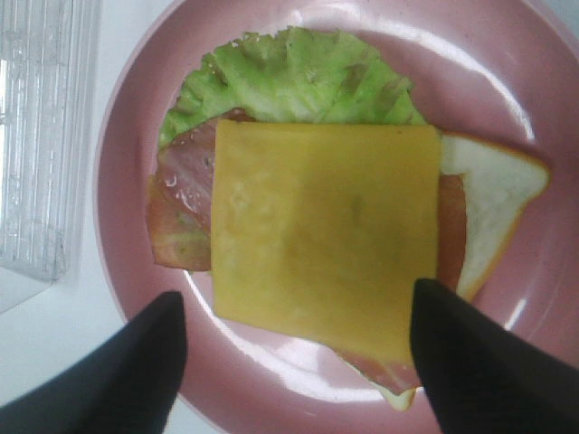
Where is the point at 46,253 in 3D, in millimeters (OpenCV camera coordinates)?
(-142, 31, 266)

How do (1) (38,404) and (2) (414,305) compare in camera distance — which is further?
(2) (414,305)

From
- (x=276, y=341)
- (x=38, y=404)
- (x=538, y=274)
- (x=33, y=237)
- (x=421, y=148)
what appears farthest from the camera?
(x=33, y=237)

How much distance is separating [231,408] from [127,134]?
0.437 ft

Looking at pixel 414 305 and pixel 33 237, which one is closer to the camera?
pixel 414 305

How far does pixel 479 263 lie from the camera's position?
0.524ft

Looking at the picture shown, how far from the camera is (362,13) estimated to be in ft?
0.580

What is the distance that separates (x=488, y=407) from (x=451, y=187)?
0.085m

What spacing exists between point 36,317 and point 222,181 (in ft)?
0.602

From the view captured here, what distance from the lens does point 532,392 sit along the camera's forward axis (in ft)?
0.226

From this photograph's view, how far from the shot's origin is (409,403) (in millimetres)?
178

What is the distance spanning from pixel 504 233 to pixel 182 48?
0.146m

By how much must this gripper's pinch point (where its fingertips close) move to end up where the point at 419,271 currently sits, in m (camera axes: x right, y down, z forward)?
(0.042, -0.008, 0.028)

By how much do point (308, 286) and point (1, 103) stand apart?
0.707 ft

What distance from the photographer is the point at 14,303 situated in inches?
11.07

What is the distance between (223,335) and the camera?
223mm

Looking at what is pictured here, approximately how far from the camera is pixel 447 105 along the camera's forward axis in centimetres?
17.3

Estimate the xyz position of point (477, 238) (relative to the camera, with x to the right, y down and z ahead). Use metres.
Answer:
(0.065, 0.013, 0.158)

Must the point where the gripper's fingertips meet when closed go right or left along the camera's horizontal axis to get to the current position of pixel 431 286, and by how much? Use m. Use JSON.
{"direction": "right", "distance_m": 0.036}

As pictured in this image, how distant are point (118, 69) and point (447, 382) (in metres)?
0.210

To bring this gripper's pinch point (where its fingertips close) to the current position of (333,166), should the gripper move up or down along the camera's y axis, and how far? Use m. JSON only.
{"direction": "up", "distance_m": 0.043}

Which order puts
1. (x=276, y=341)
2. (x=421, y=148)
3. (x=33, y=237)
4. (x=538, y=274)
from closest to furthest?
1. (x=421, y=148)
2. (x=538, y=274)
3. (x=276, y=341)
4. (x=33, y=237)

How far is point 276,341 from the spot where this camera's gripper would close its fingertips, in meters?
0.102

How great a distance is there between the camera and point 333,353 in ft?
0.675

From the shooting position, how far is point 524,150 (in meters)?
0.163

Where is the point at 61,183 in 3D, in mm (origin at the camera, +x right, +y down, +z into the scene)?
(-128, -9, 255)

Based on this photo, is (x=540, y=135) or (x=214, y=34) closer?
(x=540, y=135)
